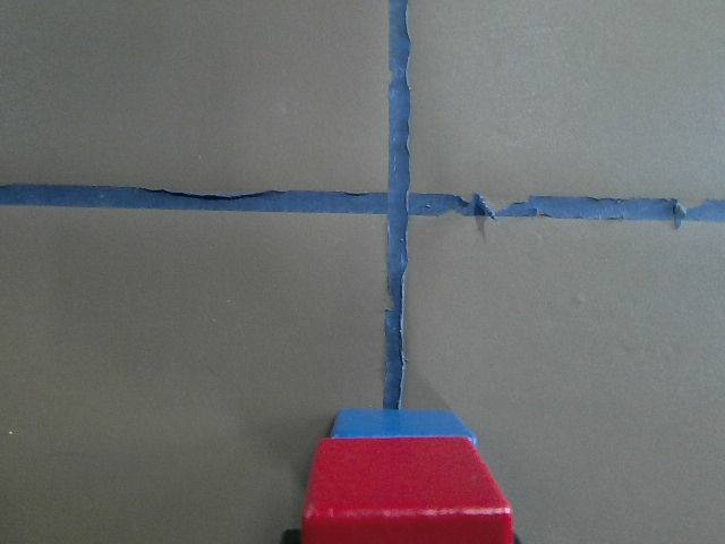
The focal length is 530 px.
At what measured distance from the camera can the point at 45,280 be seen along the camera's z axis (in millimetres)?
234

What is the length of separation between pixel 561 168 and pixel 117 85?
206 mm

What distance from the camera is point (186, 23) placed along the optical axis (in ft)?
0.803

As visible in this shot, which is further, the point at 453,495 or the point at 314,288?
the point at 314,288

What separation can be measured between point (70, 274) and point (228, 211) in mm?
75

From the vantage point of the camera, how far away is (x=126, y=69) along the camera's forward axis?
0.796 ft

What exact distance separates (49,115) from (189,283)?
0.103 metres

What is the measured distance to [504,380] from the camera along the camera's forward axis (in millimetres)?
229

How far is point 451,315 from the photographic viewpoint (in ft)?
0.759

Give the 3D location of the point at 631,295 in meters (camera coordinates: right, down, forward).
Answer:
(0.118, 0.009, 0.232)

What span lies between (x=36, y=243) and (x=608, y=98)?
267 mm

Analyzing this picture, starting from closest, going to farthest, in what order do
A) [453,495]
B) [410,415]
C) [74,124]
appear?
[453,495] < [410,415] < [74,124]

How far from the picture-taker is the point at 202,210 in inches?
9.31

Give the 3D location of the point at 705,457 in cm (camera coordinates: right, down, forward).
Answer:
(14.7, 7.8, 22.5)

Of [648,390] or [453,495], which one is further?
[648,390]

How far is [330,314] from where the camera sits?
0.760 ft

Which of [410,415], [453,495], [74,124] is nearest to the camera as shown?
[453,495]

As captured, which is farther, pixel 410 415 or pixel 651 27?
pixel 651 27

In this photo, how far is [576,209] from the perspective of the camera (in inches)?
9.26

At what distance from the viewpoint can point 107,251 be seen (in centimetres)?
23.5

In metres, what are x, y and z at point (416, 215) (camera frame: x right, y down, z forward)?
(0.024, -0.026, 0.235)

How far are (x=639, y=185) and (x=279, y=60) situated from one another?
17.3 centimetres

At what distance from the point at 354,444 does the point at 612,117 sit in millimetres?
186
